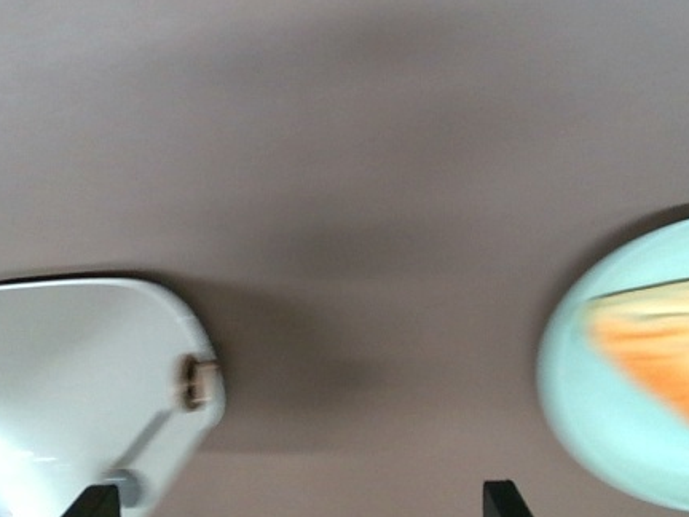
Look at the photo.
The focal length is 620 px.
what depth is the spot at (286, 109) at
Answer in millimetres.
Measured from the camera, the spot at (286, 109) is 363 mm away.
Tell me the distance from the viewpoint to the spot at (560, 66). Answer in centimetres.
The distance from the camera to the spot at (560, 66) is 31.7 cm.
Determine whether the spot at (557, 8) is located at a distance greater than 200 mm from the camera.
yes
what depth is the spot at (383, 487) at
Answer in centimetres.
The z-distance from the camera to the spot at (383, 487) is 47.0 cm.
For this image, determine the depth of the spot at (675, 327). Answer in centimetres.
The distance between the lens and the spot at (675, 327) is 32.5 cm.
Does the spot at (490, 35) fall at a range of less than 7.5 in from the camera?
no
